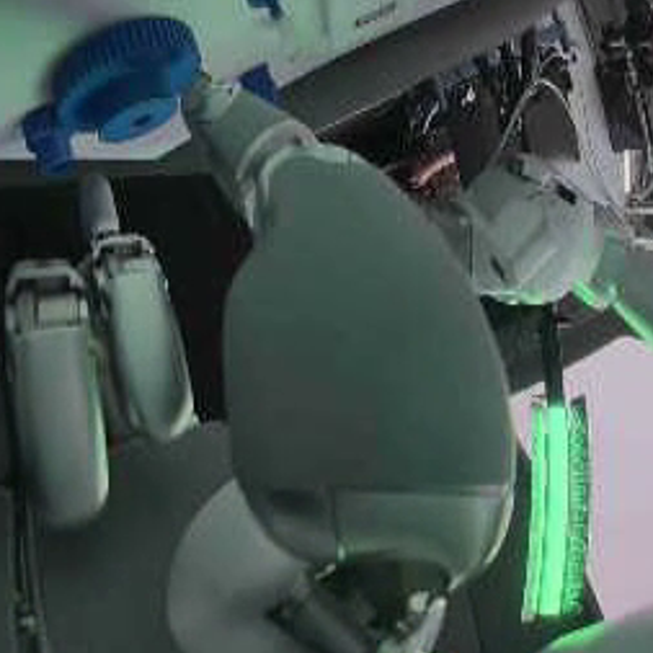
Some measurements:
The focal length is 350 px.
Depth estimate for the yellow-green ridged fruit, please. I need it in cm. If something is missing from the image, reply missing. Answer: missing
